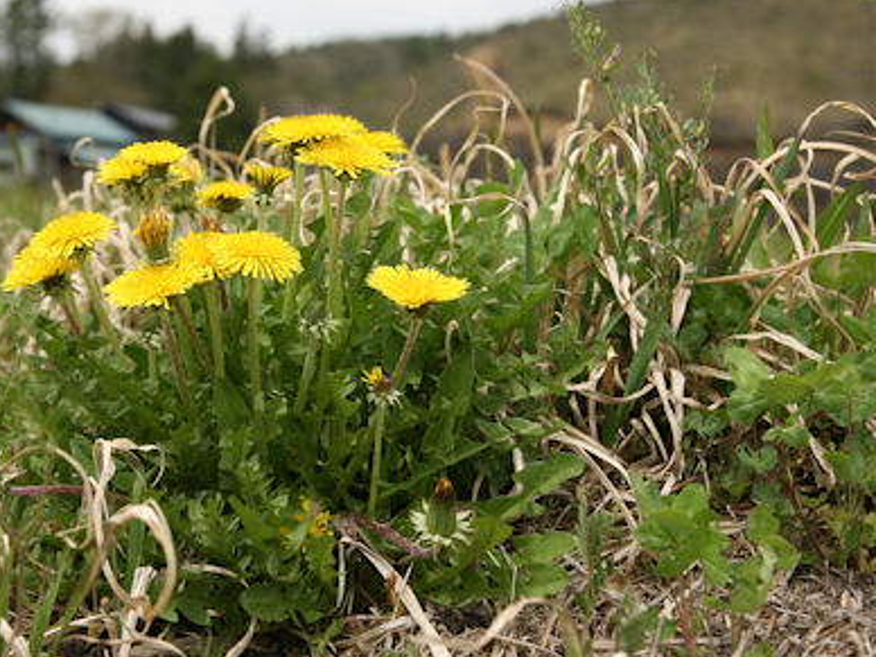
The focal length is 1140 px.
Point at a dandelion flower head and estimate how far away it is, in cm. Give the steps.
Location: (308, 129)
Endpoints: (260, 136), (362, 123)
Size in the image = sqrt((362 - 260)**2 + (136 - 123)**2) = 103 px
Actual size ~ 3.9 cm
Depth = focal length * actual size / size in the image = 1140 * 3.9 / 103 = 43.2 cm
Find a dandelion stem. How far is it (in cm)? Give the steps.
Location: (382, 414)
Endpoints: (369, 515), (416, 317)
Size in the image = sqrt((416 - 369)**2 + (515 - 317)**2) = 204 px
Actual size ~ 7.7 cm
Depth = focal length * actual size / size in the image = 1140 * 7.7 / 204 = 43.0 cm
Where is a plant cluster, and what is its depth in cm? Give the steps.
Location: (296, 369)
Endpoints: (98, 174), (545, 590)
Size in the image = sqrt((545 - 98)**2 + (590 - 174)**2) = 611 px
Actual size ~ 23.4 cm
Depth = focal length * actual size / size in the image = 1140 * 23.4 / 611 = 43.7 cm
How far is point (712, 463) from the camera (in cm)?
44.5
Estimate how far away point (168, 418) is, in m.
0.437
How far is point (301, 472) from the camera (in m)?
0.437
